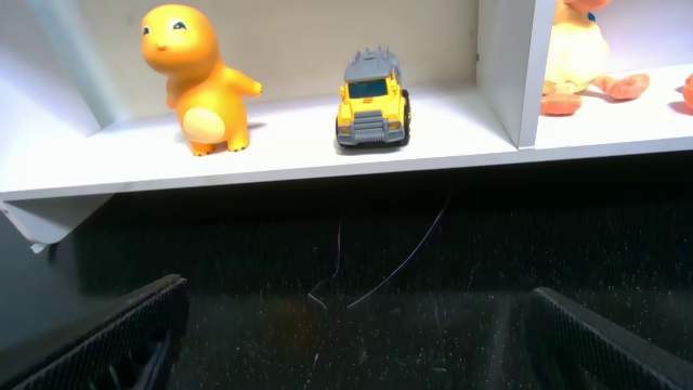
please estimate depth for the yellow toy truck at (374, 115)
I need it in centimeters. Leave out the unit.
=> 28.3
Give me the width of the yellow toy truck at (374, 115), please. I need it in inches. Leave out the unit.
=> 2.3
